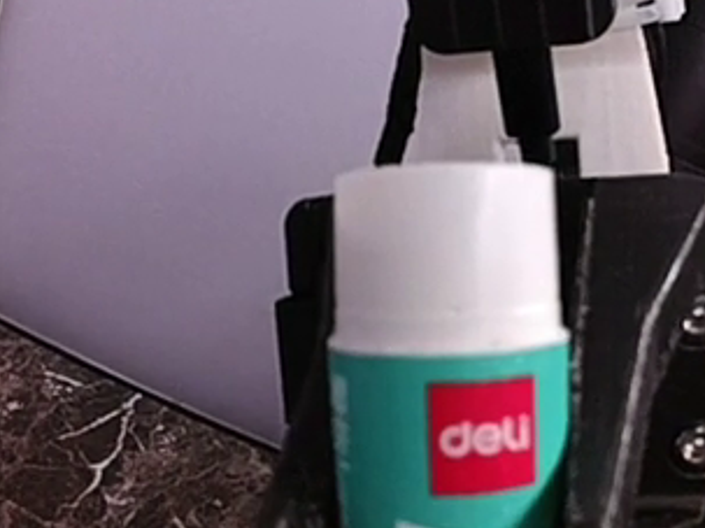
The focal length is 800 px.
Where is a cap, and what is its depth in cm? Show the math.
Position in the image: (447, 247)
Endpoints: (336, 258), (557, 258)
Size in the image = 557 − 336 = 221 px
Physical size ≈ 2.0 cm
Distance from the camera = focal length × physical size / size in the image = 800 × 2.0 / 221 = 7.2 cm
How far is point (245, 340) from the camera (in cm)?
76.9
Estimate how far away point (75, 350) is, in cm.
80.7
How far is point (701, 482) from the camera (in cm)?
11.6
